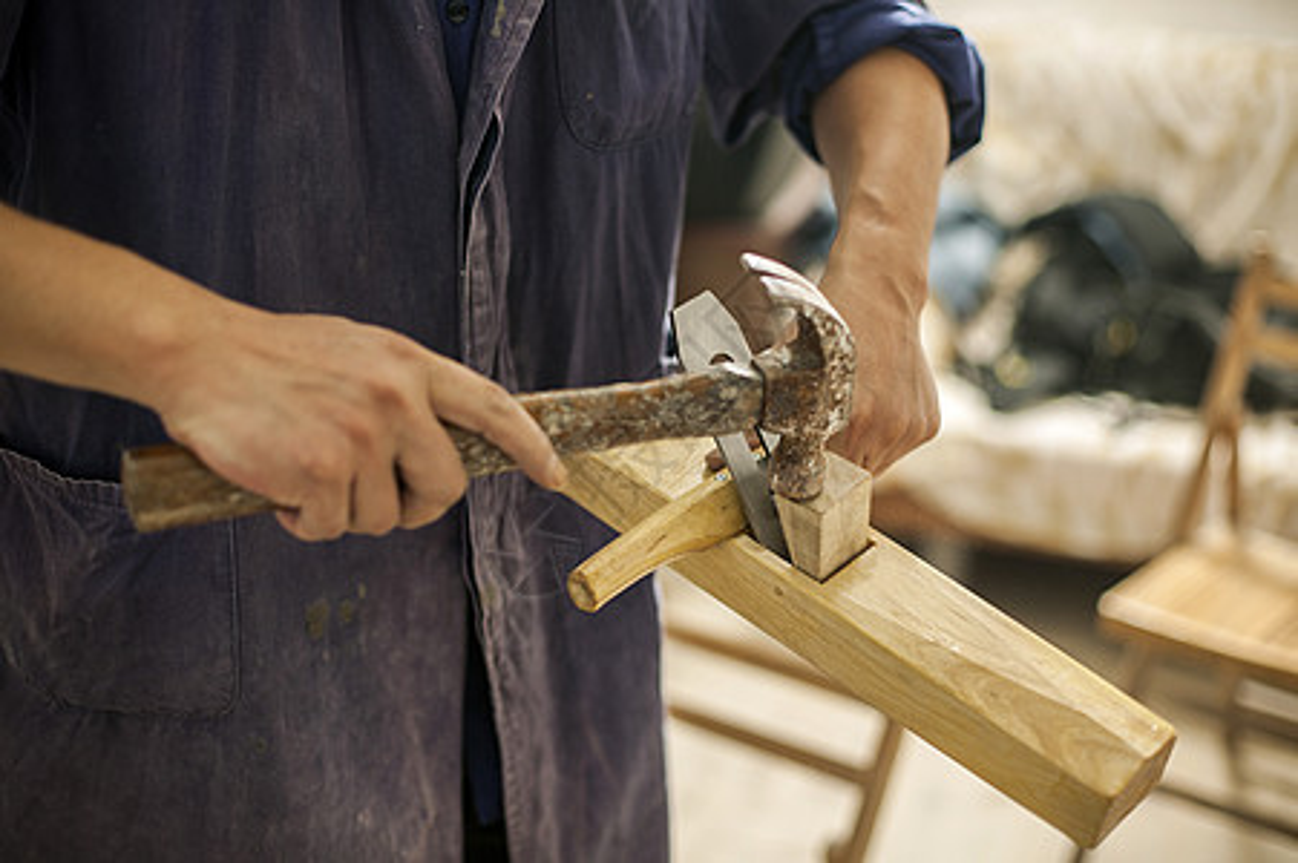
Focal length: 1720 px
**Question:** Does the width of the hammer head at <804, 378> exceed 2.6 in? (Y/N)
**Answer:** N

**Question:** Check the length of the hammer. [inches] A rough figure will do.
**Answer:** About 11 in

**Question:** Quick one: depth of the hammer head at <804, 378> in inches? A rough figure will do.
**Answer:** About 27 in

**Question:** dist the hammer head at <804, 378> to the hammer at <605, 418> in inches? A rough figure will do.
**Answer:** About 3 in

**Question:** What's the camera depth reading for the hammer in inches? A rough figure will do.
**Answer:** About 26 in

